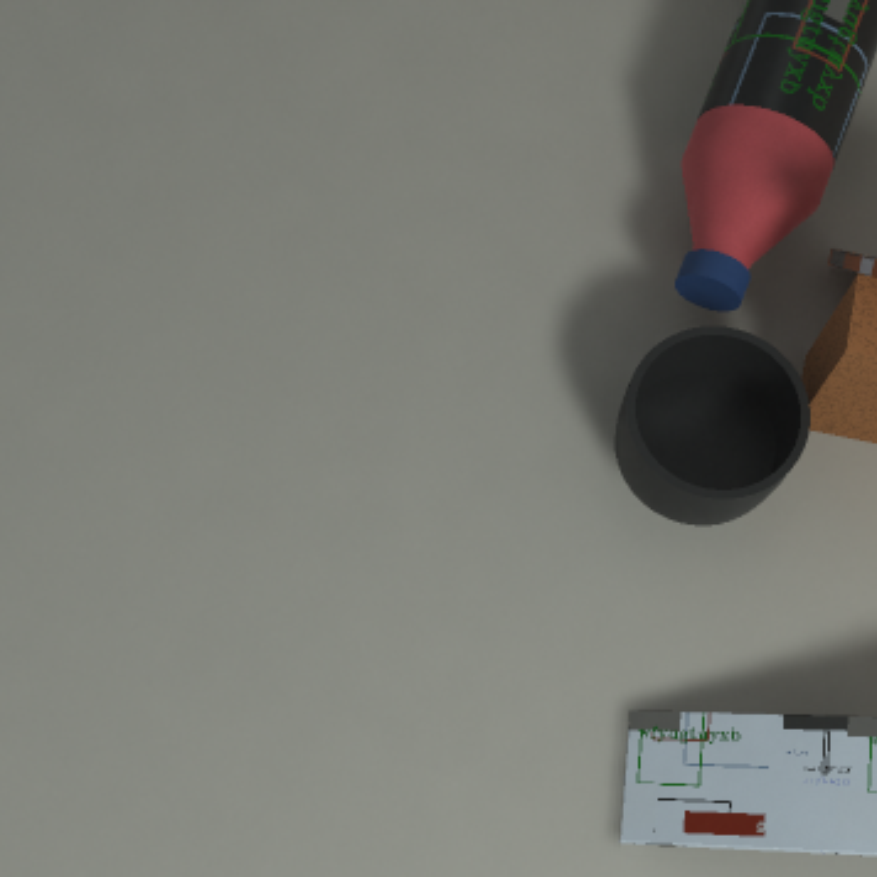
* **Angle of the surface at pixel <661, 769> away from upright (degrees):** 68
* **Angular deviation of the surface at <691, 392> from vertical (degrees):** 90
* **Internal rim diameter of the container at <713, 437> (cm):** 7
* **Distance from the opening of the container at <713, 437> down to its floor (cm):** 4
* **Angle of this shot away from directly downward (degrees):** 20
